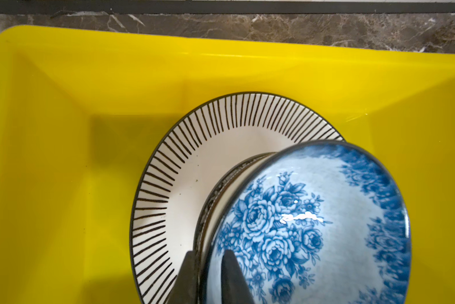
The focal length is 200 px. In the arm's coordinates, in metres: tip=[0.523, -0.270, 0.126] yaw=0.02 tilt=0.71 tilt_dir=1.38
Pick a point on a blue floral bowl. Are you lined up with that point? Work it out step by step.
Blue floral bowl: at (312, 226)
Going straight down, the gripper lands at: (208, 264)
Error right in the picture ≈ 0.077 m
Error up in the picture ≈ 0.011 m
Picture right, in the arm's axes = (cos(yaw), sin(yaw)) = (cos(0.02), sin(0.02)) = (1.000, 0.020)
Picture up, in the arm's axes = (-sin(yaw), cos(yaw)) = (-0.020, 1.000)
Move = error right * picture right + error up * picture up = 0.077 * (1.000, 0.020) + 0.011 * (-0.020, 1.000) = (0.077, 0.013) m
Target = tip + move = (0.523, -0.270) + (0.077, 0.013) = (0.600, -0.257) m
Length of the move = sqrt(0.077^2 + 0.013^2) = 0.078 m
Lined up (within 0.02 m)? 0.078 >= 0.02, so no
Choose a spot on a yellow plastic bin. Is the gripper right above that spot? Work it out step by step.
Yellow plastic bin: at (85, 95)
Going straight down, the gripper lands at: (208, 264)
Error right in the picture ≈ -0.092 m
Error up in the picture ≈ 0.107 m
Picture right, in the arm's axes = (cos(yaw), sin(yaw)) = (cos(0.02), sin(0.02)) = (1.000, 0.020)
Picture up, in the arm's axes = (-sin(yaw), cos(yaw)) = (-0.020, 1.000)
Move = error right * picture right + error up * picture up = -0.092 * (1.000, 0.020) + 0.107 * (-0.020, 1.000) = (-0.094, 0.105) m
Target = tip + move = (0.523, -0.270) + (-0.094, 0.105) = (0.429, -0.165) m
Length of the move = sqrt((-0.094)^2 + 0.105^2) = 0.141 m
Lined up (within 0.02 m)? 0.141 >= 0.02, so no
